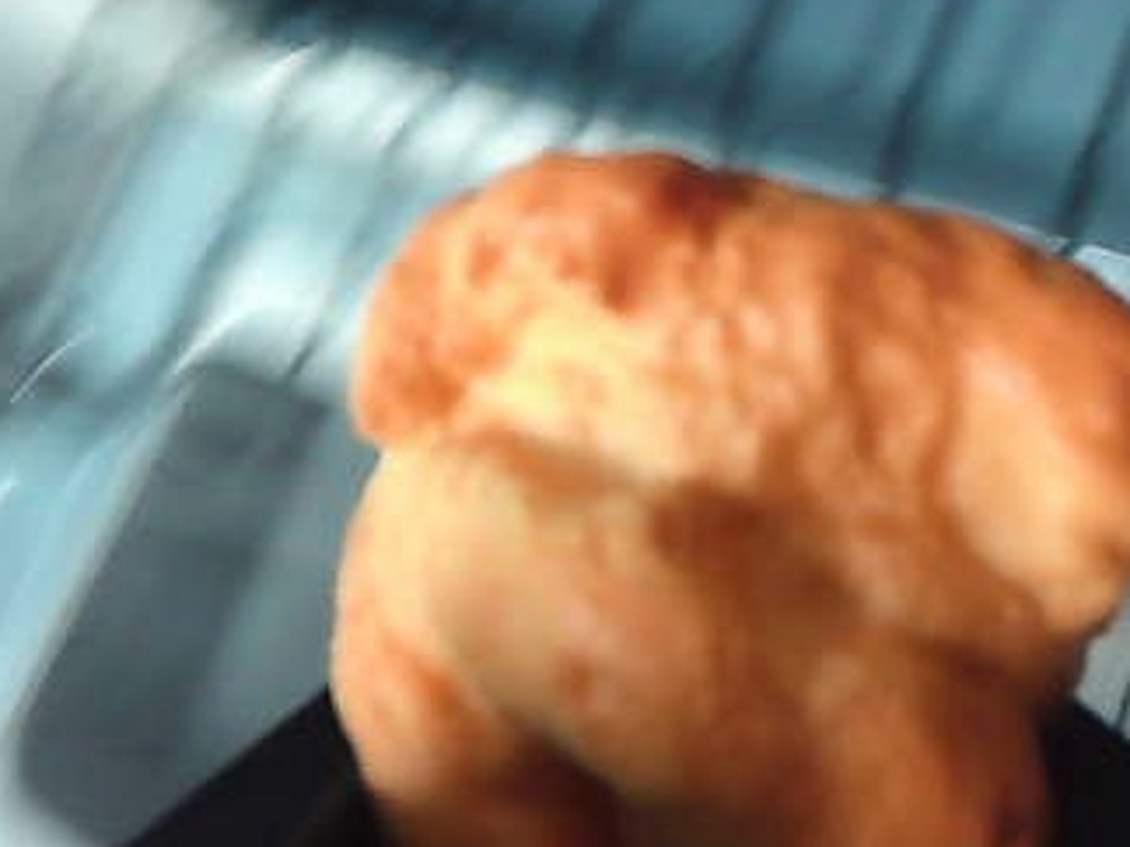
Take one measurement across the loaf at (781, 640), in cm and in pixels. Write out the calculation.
Real span ≈ 4.6 cm
Endpoints: (334, 640), (1093, 640)
Apparent span = 1093 - 334 = 759 px
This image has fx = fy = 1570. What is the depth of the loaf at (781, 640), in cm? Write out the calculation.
Depth = focal length · real span / apparent span = 1570 · 4.6 / 759 = 9.5 cm
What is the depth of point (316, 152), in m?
0.33
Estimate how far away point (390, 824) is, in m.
0.10
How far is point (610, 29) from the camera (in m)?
0.29
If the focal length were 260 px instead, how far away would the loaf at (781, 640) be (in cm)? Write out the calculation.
Depth = focal length · real span / apparent span = 260 · 4.6 / 759 = 1.6 cm
